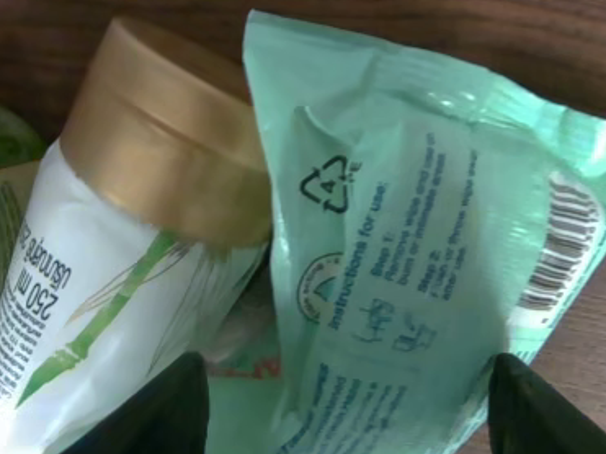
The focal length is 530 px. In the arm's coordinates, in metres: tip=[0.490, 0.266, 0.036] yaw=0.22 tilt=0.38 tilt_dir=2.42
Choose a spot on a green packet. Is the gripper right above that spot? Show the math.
Green packet: at (461, 190)
Spot straight below the gripper: (340, 384)
Gap right in the image ~ 0.020 m
Gap up in the image ~ 0.036 m
Image right, in the arm's axes = (cos(yaw), sin(yaw)) = (cos(0.22), sin(0.22)) = (0.976, 0.218)
Image up, in the arm's axes = (-sin(yaw), cos(yaw)) = (-0.218, 0.976)
Move = gap right * image right + gap up * image up = 0.020 * (0.976, 0.218) + 0.036 * (-0.218, 0.976) = (0.012, 0.039) m
Goal = tip + move = (0.490, 0.266) + (0.012, 0.039) = (0.502, 0.305) m
Distance to move = sqrt(0.012**2 + 0.039**2) = 0.041 m
Lined up (within 0.02 m)? 0.041 >= 0.02, so no
